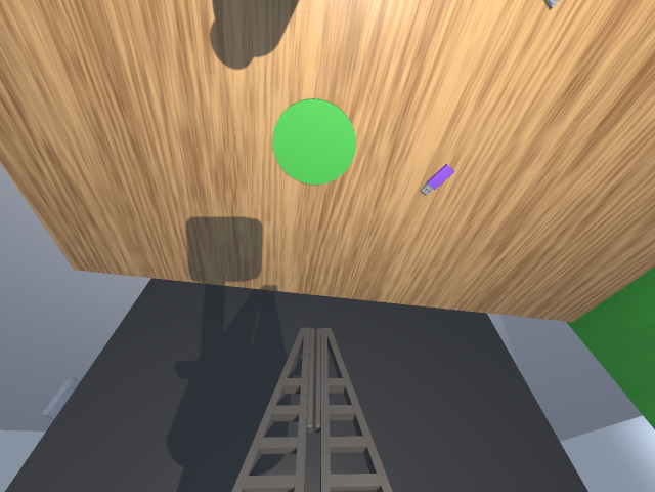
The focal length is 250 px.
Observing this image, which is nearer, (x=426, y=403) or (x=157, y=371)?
(x=157, y=371)

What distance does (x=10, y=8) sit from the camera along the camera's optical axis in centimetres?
22.6

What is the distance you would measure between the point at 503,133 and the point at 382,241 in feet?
0.676

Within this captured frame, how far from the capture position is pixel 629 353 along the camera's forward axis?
1.552ft

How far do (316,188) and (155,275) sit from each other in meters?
0.345

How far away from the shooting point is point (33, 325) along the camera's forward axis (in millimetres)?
1663

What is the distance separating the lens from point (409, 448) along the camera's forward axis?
52.3 centimetres

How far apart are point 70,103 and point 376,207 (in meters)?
0.378

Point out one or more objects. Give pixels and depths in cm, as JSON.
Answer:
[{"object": "coaster", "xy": [314, 141], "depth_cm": 30.1}, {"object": "plug", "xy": [437, 179], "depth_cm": 33.1}]

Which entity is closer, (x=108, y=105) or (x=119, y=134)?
(x=108, y=105)

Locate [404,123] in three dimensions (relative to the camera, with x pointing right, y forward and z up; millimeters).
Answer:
(90, 292, 142)

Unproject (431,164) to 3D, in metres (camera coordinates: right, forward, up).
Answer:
(0.134, 0.325, 0.105)

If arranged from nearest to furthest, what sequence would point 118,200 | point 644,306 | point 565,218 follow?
1. point 118,200
2. point 565,218
3. point 644,306

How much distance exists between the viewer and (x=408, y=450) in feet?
1.708

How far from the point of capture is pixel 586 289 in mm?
497

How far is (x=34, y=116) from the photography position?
283mm

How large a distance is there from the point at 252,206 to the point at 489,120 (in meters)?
0.318

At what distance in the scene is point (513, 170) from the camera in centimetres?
33.2
